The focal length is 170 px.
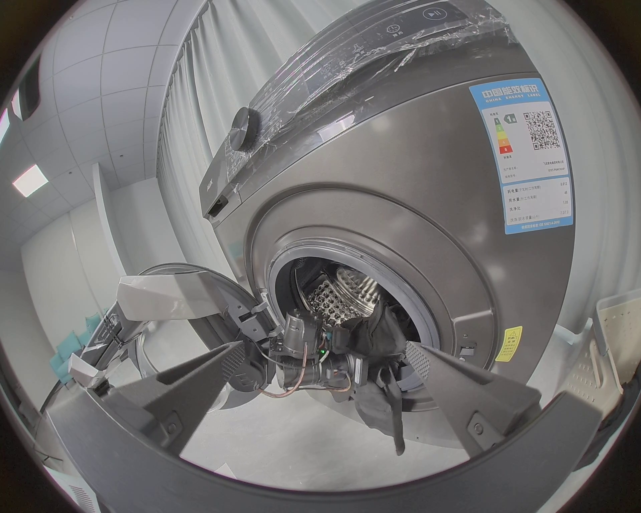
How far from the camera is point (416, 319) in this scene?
0.570 feet

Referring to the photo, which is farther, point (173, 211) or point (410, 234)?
point (173, 211)

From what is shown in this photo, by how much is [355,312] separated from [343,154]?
0.544 m

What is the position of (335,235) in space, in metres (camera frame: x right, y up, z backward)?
(0.017, 0.024, -0.201)

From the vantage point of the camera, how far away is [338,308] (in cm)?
59.5

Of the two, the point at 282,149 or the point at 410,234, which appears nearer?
the point at 410,234

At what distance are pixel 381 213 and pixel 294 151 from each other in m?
0.112

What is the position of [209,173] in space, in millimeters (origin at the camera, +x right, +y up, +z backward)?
(-237, 175, -308)

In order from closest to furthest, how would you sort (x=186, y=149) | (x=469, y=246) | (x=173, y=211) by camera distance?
1. (x=469, y=246)
2. (x=186, y=149)
3. (x=173, y=211)

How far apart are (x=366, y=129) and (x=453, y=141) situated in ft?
0.224

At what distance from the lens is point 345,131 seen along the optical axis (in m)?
0.130

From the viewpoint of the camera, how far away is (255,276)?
0.377 metres

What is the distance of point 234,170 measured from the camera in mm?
230

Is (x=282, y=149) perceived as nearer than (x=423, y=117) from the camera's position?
No

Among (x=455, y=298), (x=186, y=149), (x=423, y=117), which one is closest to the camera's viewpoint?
(x=423, y=117)

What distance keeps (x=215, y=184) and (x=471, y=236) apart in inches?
15.36

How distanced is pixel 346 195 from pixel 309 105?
9.3 centimetres

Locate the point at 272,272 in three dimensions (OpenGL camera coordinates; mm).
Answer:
(-89, -30, -309)

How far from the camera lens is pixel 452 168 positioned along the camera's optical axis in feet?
0.324

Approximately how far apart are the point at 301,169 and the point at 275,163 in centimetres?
4.2

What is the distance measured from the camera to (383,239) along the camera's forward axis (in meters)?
0.167

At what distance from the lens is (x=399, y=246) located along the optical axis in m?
0.160

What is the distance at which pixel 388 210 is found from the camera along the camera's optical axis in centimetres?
14.8
